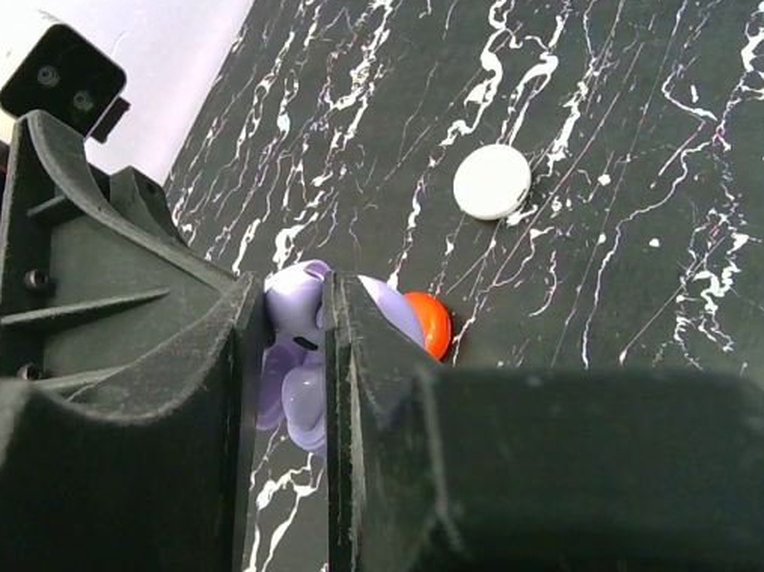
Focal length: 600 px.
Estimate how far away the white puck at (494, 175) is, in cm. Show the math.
Physical size ≈ 4.9 cm
Edges: (474, 217), (509, 147)
Size in pixels = √((509 - 474)² + (217 - 147)²) = 78 px
Depth = focal length × physical size / size in pixels = 600 × 4.9 / 78 = 37.7 cm
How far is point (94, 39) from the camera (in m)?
0.659
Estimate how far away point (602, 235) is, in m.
0.324
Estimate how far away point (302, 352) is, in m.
0.163
